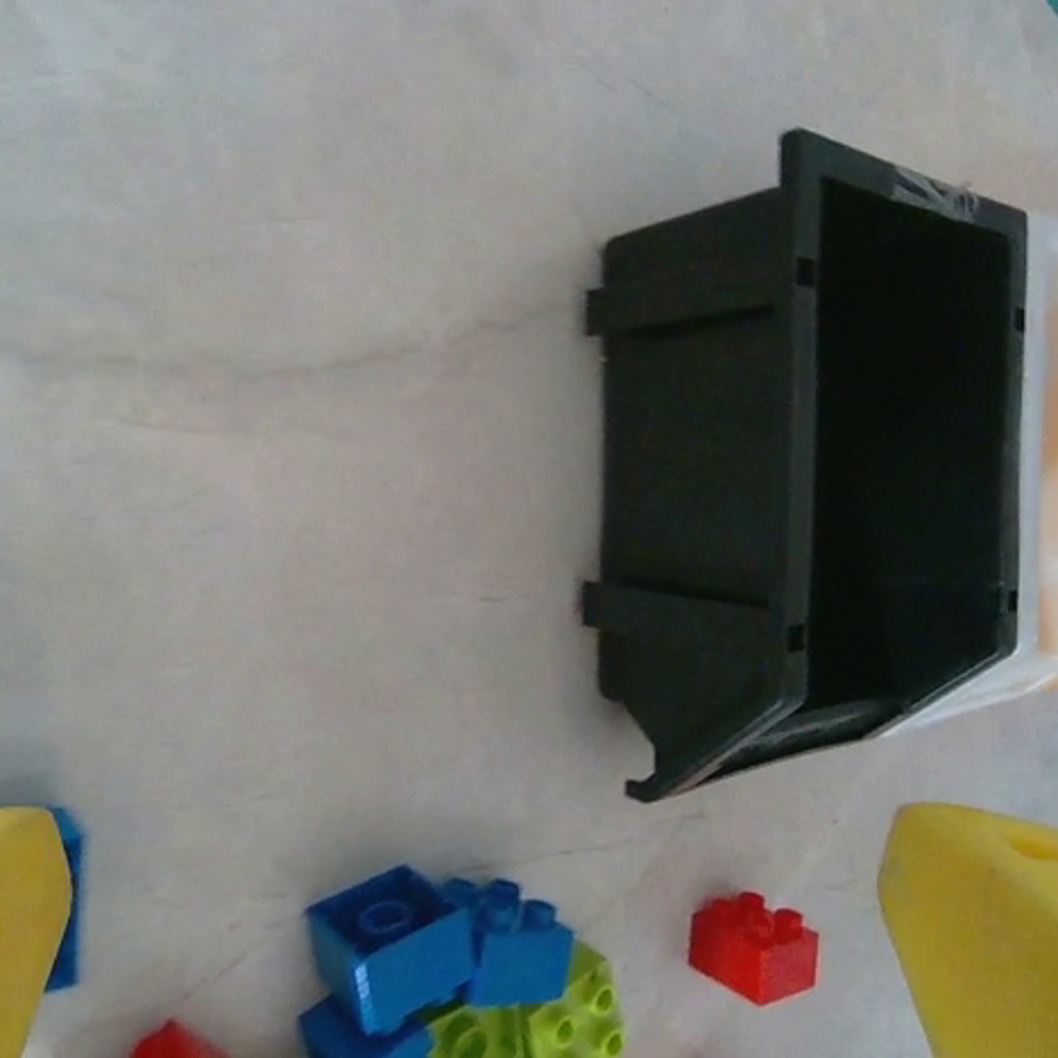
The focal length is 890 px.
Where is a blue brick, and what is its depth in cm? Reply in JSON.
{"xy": [390, 943], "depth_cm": 21.2}
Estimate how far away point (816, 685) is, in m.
0.296
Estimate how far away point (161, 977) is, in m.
0.212
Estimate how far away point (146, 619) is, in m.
0.207
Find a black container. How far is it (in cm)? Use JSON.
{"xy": [812, 334], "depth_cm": 21.6}
